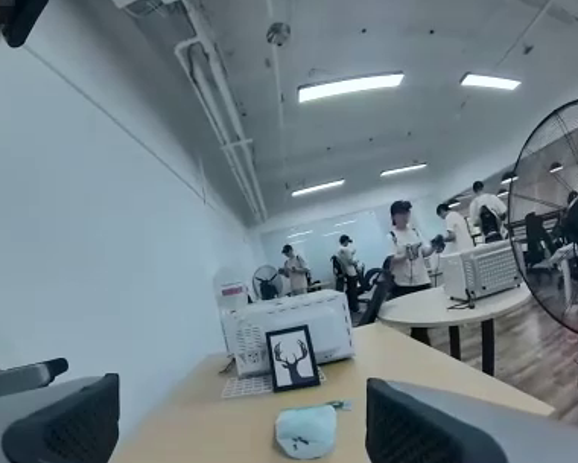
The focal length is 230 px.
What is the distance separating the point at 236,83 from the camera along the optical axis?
2.876m

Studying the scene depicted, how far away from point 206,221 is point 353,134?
161.68 inches

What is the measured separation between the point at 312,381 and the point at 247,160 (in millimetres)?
2993

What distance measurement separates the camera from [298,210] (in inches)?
228.64

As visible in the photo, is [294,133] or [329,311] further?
[294,133]

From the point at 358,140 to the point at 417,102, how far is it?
5.063ft

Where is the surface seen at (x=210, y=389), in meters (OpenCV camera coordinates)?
(-0.271, 0.587, 0.694)

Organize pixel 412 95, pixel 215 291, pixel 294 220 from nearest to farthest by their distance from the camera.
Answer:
pixel 215 291
pixel 412 95
pixel 294 220

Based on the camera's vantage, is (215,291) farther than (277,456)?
Yes

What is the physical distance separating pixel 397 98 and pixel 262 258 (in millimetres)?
4387

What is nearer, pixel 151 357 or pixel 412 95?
pixel 151 357

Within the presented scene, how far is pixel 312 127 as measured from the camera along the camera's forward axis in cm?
447.8

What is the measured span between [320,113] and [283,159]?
1311 millimetres

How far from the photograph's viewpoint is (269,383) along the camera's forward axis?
2.294 feet

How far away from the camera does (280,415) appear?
48.3 cm

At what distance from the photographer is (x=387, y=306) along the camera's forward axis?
5.317ft

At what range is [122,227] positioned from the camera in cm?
88.9

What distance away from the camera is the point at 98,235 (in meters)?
0.709

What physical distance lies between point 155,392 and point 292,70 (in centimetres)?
375.7

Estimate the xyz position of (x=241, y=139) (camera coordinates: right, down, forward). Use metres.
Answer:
(-0.530, -1.104, 2.645)

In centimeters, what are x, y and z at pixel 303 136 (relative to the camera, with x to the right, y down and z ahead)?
(33.7, -194.6, 472.5)

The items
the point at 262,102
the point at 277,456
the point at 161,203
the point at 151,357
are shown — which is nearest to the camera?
the point at 277,456

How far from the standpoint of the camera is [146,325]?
33.66 inches
